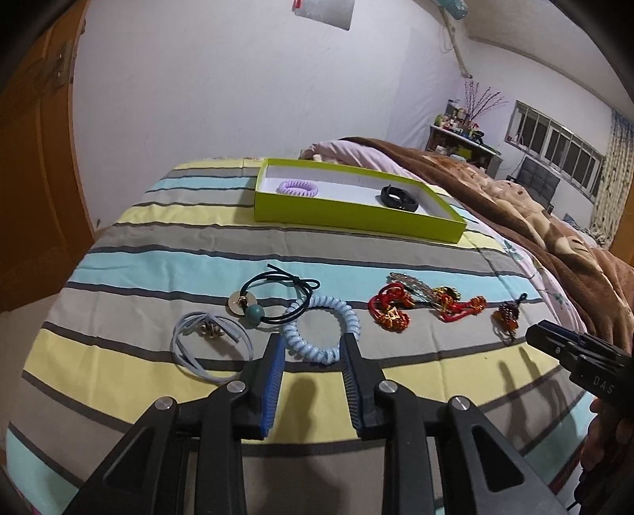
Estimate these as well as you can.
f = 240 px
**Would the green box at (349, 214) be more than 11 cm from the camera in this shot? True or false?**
True

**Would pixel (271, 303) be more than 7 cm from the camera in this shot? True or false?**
True

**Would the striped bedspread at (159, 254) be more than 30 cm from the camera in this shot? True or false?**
False

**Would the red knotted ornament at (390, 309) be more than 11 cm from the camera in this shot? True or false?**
True

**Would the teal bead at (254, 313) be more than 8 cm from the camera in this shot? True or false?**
True

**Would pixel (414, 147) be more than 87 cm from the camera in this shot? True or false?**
True

